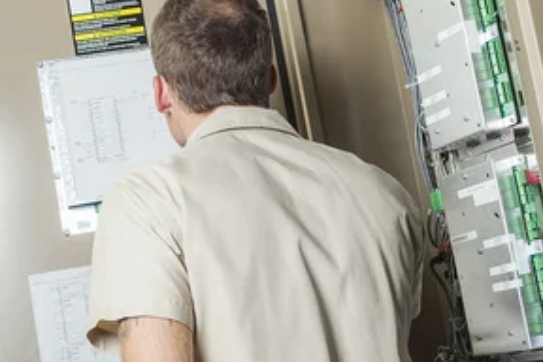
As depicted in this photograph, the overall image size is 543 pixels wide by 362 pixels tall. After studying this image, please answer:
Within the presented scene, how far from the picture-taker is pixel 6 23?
232 cm

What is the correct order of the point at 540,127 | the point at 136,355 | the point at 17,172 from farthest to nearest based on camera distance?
the point at 17,172
the point at 540,127
the point at 136,355

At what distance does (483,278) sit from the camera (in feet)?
6.69

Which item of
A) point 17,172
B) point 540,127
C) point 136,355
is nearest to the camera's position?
point 136,355

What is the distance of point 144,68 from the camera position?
7.67 ft

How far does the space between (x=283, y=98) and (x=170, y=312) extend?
107 centimetres

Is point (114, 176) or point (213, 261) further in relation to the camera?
point (114, 176)

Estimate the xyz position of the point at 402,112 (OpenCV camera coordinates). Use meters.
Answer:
(0.30, -0.16, 2.49)

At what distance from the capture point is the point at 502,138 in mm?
2004

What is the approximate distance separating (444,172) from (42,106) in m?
0.86

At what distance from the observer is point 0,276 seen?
7.41ft

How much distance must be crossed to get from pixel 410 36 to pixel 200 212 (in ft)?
2.82

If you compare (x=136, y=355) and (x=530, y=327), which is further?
(x=530, y=327)

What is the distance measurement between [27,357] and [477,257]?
95 centimetres

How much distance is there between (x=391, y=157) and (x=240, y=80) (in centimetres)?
82

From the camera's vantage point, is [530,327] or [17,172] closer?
[530,327]

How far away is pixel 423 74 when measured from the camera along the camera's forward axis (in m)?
2.16

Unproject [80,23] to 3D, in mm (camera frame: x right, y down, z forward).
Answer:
(-418, -344, 2341)

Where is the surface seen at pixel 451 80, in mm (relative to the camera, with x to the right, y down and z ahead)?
(342, -192, 2059)

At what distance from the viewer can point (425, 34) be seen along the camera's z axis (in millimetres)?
2133

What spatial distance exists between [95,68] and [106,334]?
0.87 metres

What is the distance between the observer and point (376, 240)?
5.34 feet

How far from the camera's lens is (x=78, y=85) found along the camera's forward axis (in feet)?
7.58
